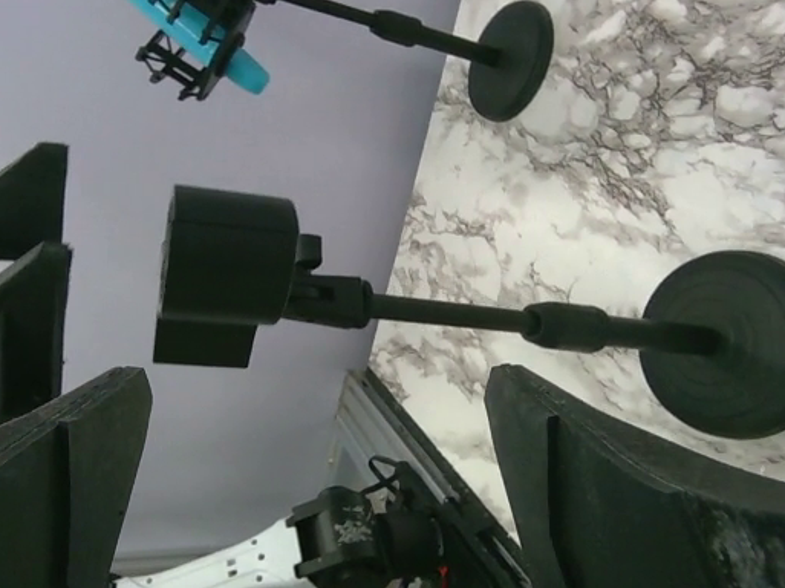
Would the hand remain short of the microphone at (231, 60) following a 25 inches forward move along its axis? (yes/no)
=> no
does the tool need to go right to center on the microphone at (231, 60)
(yes/no)
=> no
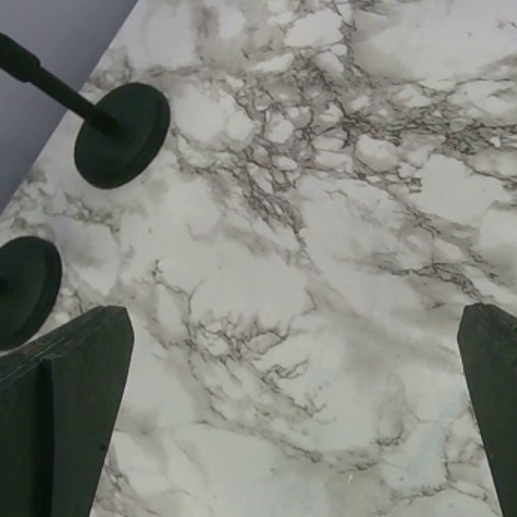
Would the hand remain short of the marble following a 3.8 inches forward move along its axis? (yes/no)
=> yes
does the tool need to go right to center on the marble
(yes/no)
=> yes
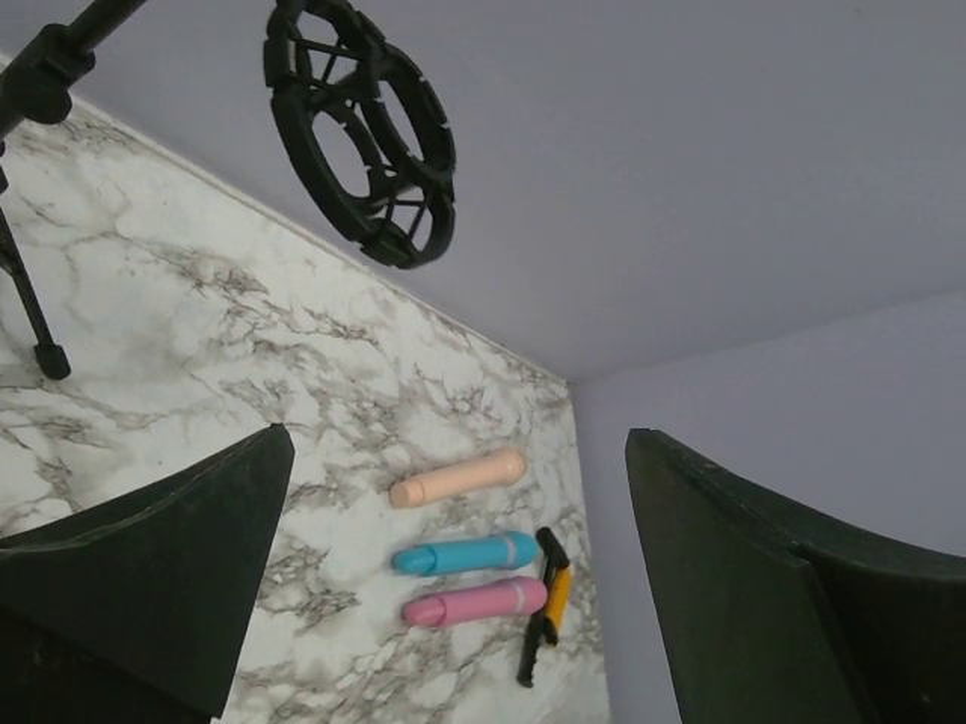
Would the hand remain short of the stand at (38, 79) following a 10 inches forward move along its axis? (yes/no)
=> no
does the tool need to go right to center on the stand at (38, 79)
(yes/no)
=> no
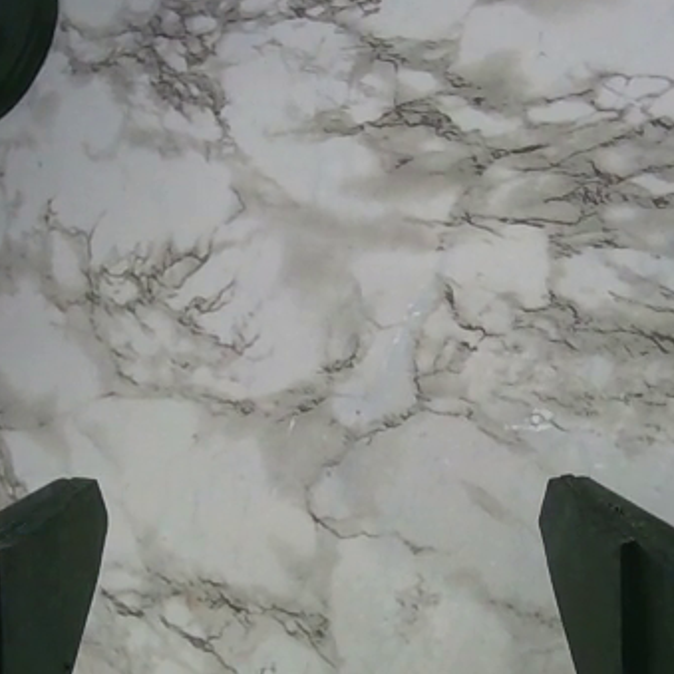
Would the hand remain short of the marble following a 2.9 inches forward move along its axis? (yes/no)
=> yes
does the tool need to go right to center on the marble
(yes/no)
=> yes
